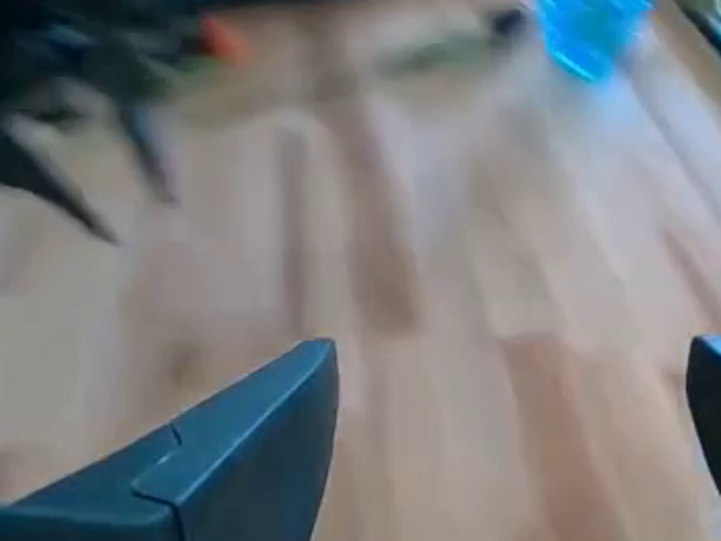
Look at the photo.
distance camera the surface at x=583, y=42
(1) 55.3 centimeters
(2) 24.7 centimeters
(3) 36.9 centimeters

1

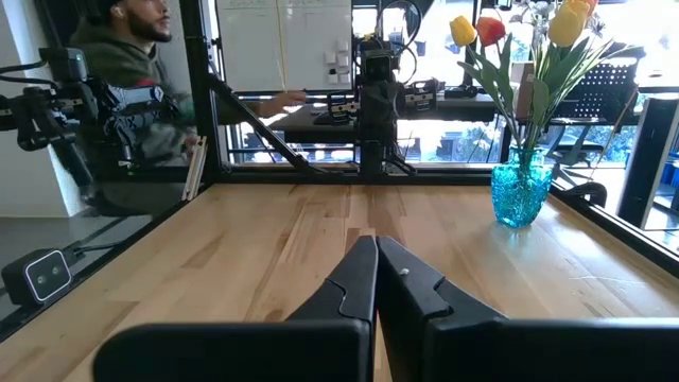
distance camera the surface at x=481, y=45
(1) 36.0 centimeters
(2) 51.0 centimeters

2

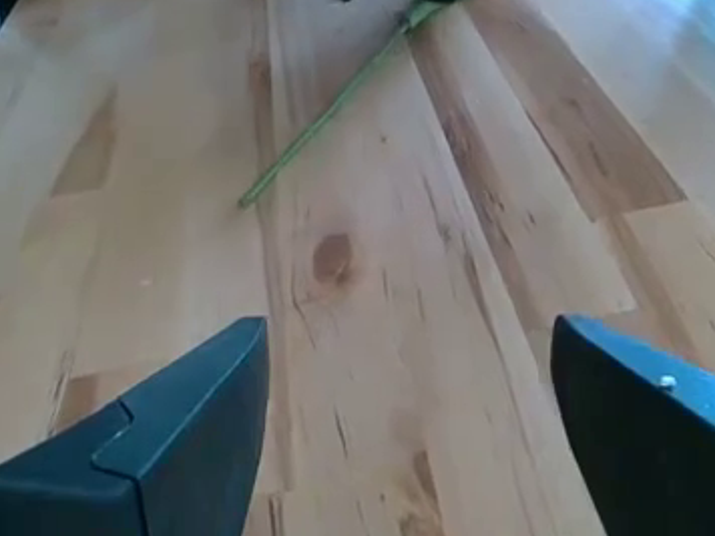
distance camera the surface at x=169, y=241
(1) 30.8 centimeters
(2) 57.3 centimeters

1

